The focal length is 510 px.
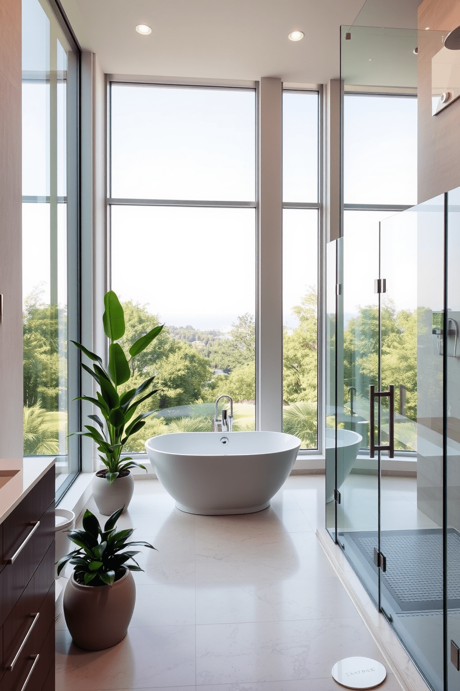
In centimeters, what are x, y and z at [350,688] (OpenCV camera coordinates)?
(44, 124, 183)

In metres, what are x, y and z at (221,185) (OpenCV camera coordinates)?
(-0.08, -1.42, 4.48)

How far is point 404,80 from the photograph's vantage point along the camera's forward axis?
240 centimetres

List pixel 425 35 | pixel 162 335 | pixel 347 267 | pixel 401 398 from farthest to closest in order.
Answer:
pixel 162 335
pixel 347 267
pixel 425 35
pixel 401 398

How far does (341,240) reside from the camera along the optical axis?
2.93 meters

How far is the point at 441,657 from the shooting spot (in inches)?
64.9

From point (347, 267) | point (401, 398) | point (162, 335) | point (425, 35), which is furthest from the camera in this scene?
point (162, 335)

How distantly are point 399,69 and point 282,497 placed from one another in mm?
2893

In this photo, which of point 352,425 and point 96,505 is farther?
point 96,505

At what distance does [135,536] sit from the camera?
10.4 feet

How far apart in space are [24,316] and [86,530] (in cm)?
114

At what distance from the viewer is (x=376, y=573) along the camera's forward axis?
7.43ft

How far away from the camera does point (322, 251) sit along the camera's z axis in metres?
4.55

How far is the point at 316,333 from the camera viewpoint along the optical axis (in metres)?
4.58

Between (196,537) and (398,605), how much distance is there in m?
1.45

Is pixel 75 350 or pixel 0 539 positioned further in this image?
pixel 75 350

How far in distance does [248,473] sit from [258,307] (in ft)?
5.54

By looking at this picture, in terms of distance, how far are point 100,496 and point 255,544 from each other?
1.12m

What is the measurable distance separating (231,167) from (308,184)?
71 centimetres

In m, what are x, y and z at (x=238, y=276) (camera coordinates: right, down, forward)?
(0.07, -0.62, 4.54)

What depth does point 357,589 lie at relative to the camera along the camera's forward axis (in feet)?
8.04

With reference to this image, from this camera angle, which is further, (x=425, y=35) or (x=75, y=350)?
(x=75, y=350)

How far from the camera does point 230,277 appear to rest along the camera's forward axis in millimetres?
4527
